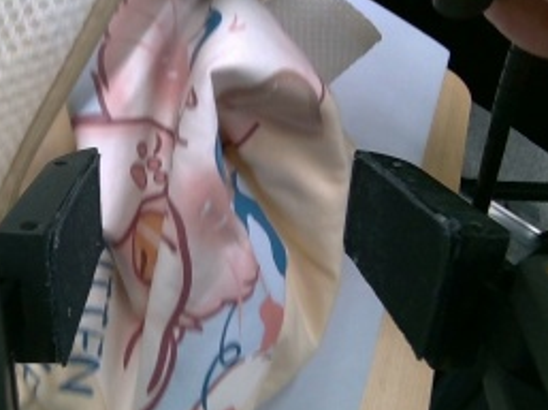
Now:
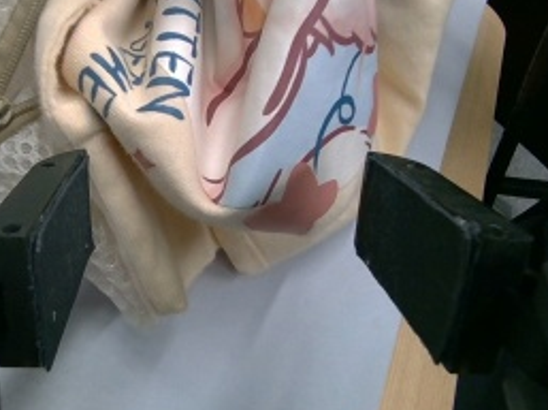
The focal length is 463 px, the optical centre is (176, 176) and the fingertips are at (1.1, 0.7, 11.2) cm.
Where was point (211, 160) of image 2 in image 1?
[124, 408]
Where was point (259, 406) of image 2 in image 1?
out of view
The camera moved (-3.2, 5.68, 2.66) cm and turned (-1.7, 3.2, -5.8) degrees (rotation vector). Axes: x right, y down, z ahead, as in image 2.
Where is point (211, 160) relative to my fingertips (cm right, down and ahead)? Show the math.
Match in image 1: (124, 408)
Lens distortion: small
Corrected for the turn = (124, 408) rotated by (1.7, -3.2, 5.8) degrees = (76, 385)
Shift in y = 385 - 160 = 225 px
Pixels from centre = 385 - 176 = 209 px
Depth = (focal length · move down - pixels from centre · move ahead) / shift = (463 · 5.68 - 209 · 2.66) / 225 = (2629.84 - 555.94) / 225 = 2073.9 / 225 = 9.2 cm
Right of the camera = (x - centre x) · depth / focal length = (211 - 176) · 9.2 / 463 = 0.7 cm
Down from the camera = (y - centre y) · depth / focal length = (160 - 176) · 9.2 / 463 = -0.3 cm
Offset = (right, down, depth) - fingertips = (0.7, -0.3, 9.2) - (1.1, 0.7, 11.2) = (-0.4, -1.0, -2.0) cm
Is that point where the fingertips would close? maybe
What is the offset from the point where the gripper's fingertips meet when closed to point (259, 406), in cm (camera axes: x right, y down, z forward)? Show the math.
Match in image 1: out of view, so can't triangulate
Depth ≈ 14.4 cm
Right of the camera = (x - centre x) · depth / focal length = (259 - 176) · 14.4 / 463 = 2.6 cm
Down from the camera = (y - centre y) · depth / focal length = (406 - 176) · 14.4 / 463 = 7.2 cm
Offset = (right, down, depth) - fingertips = (2.6, 7.2, 14.4) - (1.1, 0.7, 11.2) = (1.5, 6.5, 3.2) cm
Is that point where the fingertips would close? no
